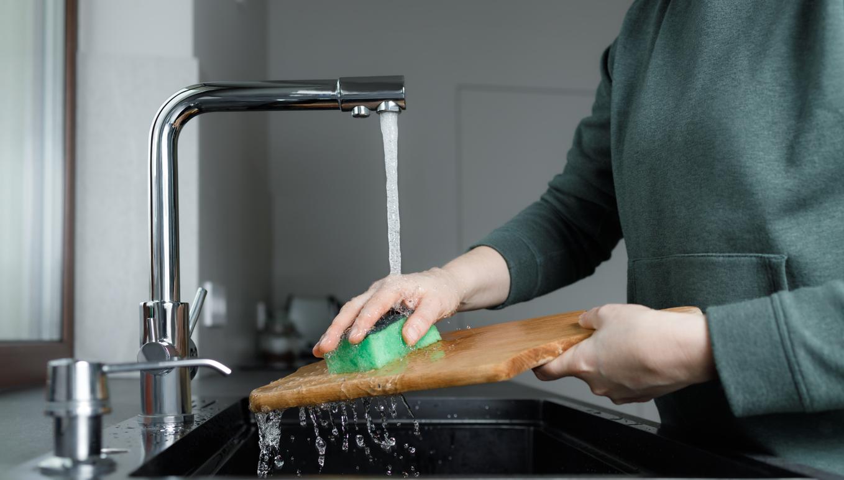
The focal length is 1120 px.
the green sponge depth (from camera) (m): 0.865
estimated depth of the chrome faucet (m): 0.917
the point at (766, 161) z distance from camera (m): 0.872
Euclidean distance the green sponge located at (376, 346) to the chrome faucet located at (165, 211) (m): 0.212
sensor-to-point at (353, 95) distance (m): 0.913
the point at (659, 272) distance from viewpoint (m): 0.987
